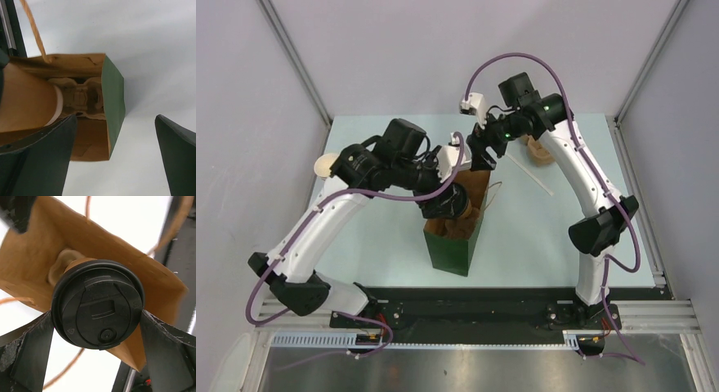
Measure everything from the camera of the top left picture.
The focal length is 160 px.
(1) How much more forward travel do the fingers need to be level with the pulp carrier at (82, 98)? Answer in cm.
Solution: 18.9
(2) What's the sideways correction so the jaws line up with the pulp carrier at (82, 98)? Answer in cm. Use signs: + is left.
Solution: +9.0
